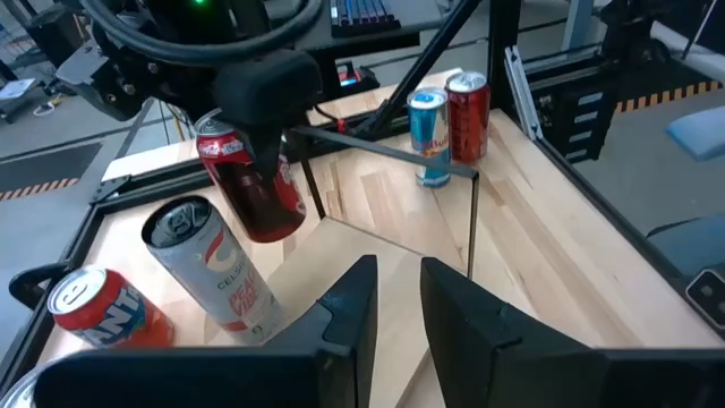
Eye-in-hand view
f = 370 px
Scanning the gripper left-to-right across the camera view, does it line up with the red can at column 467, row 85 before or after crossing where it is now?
after

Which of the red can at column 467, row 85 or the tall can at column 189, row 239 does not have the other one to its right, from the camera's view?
the red can

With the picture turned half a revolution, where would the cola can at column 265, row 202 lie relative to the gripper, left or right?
right

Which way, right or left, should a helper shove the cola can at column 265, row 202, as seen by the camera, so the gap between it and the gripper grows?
left

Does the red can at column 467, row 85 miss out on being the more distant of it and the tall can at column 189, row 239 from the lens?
no

